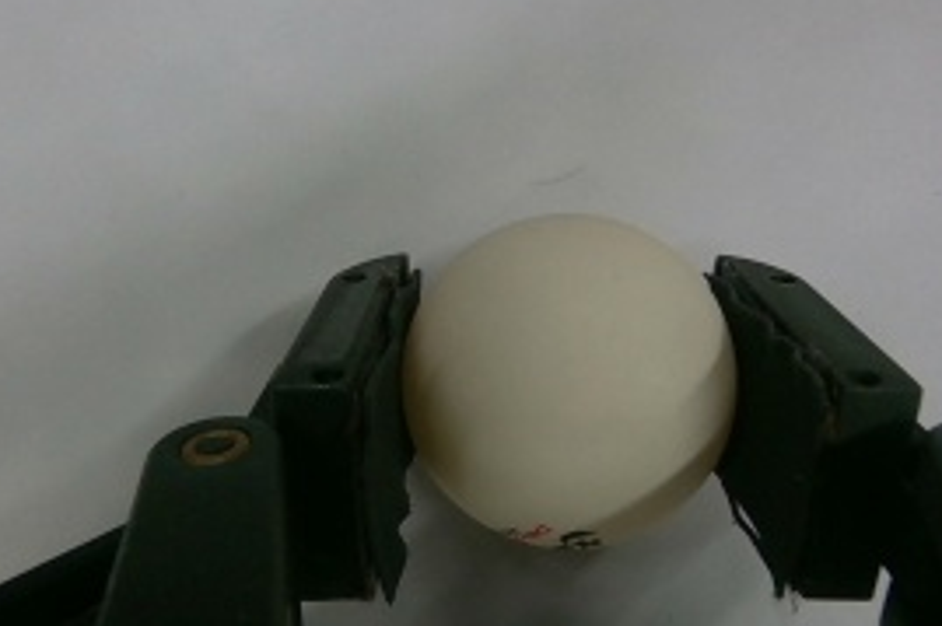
How wide does the hand have to open to take the white ball near (569, 368)?
0.033 m
Can you tell how far the white ball near (569, 368) is from the camera?
The white ball near (569, 368) sits about 0.067 m away.
